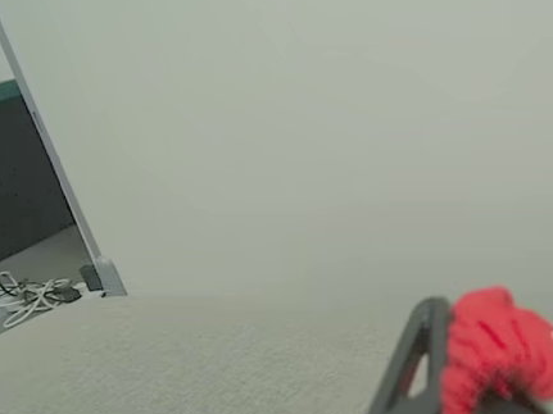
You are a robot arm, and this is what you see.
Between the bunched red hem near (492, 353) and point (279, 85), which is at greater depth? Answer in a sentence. My answer is point (279, 85).
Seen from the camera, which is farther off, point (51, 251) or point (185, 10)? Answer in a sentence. It would be point (51, 251).
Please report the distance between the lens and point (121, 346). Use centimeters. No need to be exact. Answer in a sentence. The depth is 58 centimeters.
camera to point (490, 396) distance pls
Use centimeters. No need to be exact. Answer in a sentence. It's roughly 8 centimeters from the lens.
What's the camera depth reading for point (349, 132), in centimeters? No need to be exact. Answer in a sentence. That's 81 centimeters.
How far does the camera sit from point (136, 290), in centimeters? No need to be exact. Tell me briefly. Looks like 128 centimeters.
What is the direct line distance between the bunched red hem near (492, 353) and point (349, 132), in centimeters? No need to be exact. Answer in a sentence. My estimate is 75 centimeters.
